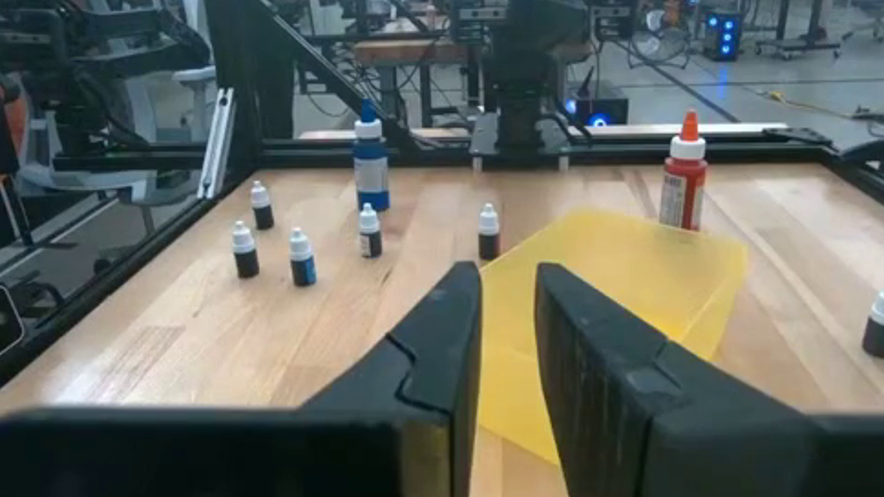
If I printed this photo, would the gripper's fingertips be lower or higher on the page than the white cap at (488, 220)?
lower

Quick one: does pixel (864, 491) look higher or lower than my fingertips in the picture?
lower

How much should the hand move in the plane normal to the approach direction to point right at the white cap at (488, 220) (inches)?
0.8 in right, then 5.2 in down

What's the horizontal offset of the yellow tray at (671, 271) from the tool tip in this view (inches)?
5.5 in right

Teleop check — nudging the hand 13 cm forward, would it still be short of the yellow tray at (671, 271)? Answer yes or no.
yes

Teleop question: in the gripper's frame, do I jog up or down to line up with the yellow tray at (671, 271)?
down

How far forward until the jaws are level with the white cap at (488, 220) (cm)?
37.9 cm

